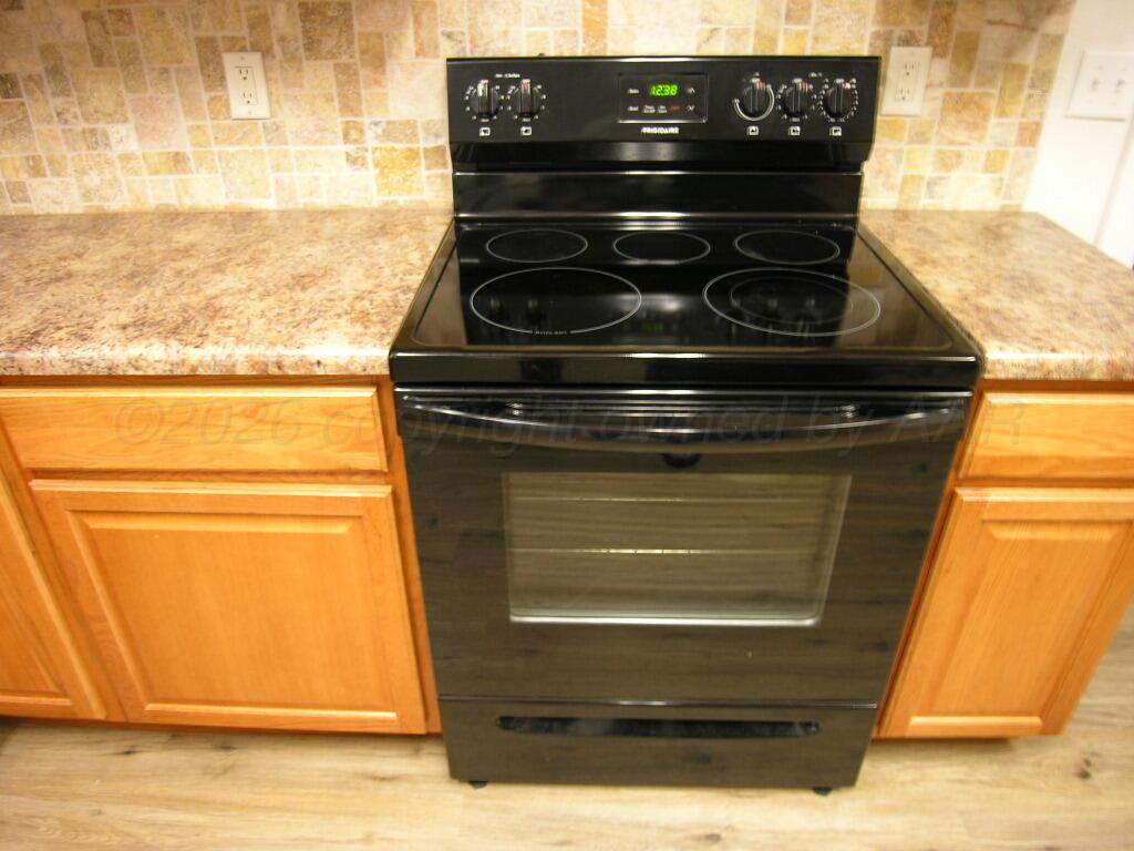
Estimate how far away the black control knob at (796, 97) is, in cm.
136.7
